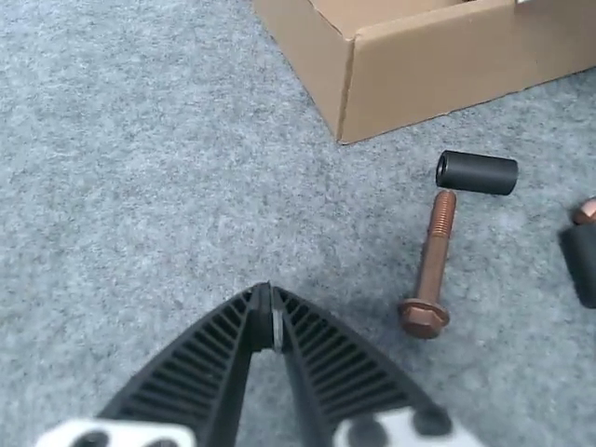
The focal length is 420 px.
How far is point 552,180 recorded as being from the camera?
21.9 cm

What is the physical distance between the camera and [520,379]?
0.558 ft

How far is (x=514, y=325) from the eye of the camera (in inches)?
7.14

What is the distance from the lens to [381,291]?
0.19 metres

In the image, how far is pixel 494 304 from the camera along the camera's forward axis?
0.19m

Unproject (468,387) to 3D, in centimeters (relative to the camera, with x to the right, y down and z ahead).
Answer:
(6.9, 6.5, 16.8)

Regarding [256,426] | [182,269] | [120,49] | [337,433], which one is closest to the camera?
[337,433]

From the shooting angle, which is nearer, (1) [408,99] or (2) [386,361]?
(2) [386,361]

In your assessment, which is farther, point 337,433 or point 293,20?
point 293,20

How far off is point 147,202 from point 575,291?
20.4cm

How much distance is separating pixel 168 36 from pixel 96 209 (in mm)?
133

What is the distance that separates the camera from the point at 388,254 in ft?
0.64

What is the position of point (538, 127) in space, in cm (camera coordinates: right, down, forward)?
(13.6, -5.5, 23.8)

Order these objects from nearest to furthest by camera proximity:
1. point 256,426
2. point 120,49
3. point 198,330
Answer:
point 198,330 → point 256,426 → point 120,49

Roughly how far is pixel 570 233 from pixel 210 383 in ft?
0.58

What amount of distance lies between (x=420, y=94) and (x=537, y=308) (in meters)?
0.11

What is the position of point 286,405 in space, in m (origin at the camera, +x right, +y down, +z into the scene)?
(-0.004, 0.071, 0.164)

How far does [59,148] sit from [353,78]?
15.8 cm

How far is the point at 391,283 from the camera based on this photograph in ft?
0.62

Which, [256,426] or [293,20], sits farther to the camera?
[293,20]

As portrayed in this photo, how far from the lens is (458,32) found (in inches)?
7.11

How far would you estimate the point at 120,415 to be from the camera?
7.9 cm

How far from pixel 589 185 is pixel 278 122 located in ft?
0.55
